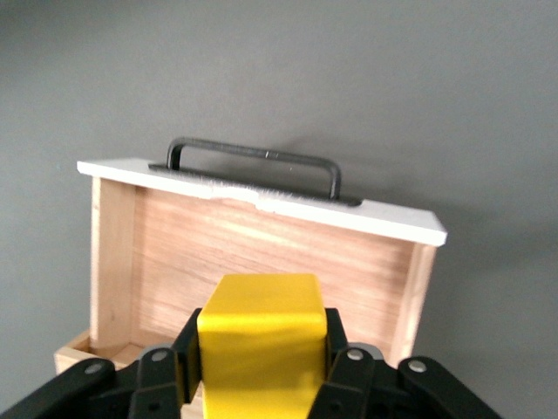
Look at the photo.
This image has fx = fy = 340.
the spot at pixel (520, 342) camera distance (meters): 0.406
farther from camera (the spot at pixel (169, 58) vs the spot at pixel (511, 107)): spot at pixel (169, 58)
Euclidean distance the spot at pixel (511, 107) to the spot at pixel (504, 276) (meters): 0.190
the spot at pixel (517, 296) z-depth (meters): 0.393
